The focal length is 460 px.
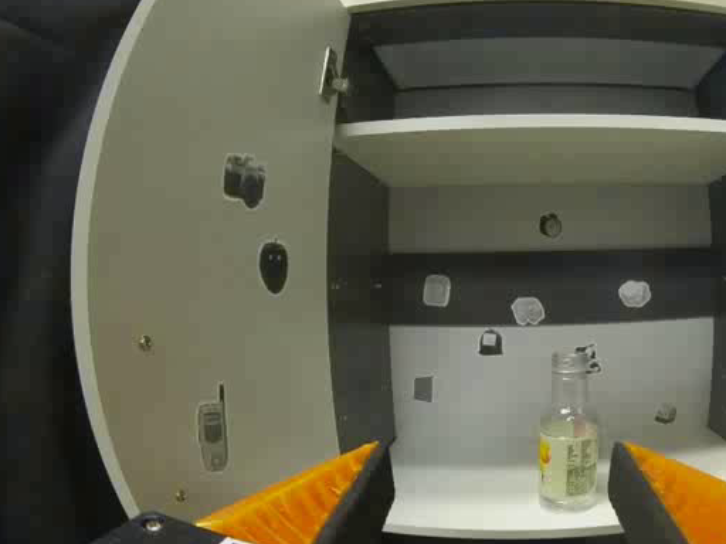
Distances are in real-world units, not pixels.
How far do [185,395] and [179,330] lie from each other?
37 millimetres

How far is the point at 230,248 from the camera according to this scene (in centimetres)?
26.6

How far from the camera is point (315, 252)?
381 millimetres

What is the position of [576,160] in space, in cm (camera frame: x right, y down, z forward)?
(23.9, -14.7, 46.2)

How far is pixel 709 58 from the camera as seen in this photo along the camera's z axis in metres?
0.387

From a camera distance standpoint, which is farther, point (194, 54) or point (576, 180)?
point (576, 180)

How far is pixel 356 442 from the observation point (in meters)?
0.468

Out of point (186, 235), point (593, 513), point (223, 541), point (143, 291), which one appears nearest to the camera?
point (223, 541)

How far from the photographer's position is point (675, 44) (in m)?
0.376

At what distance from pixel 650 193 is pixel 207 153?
22.48 inches

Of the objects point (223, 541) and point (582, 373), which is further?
point (582, 373)

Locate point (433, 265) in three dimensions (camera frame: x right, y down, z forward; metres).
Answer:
(0.098, -0.010, 0.632)

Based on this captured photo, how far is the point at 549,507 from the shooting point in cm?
37.6

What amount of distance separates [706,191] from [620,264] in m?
0.187

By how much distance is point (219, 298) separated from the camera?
0.833 feet

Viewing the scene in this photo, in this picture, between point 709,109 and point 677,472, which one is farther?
point 709,109

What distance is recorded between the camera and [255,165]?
11.42 inches

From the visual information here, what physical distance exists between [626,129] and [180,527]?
0.448 m

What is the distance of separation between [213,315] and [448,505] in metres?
0.338

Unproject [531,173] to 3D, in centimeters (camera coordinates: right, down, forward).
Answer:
(20.8, -14.3, 53.1)

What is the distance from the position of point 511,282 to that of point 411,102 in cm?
34.0

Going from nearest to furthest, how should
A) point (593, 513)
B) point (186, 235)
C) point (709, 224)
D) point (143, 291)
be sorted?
point (143, 291)
point (186, 235)
point (593, 513)
point (709, 224)

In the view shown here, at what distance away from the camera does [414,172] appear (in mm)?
564
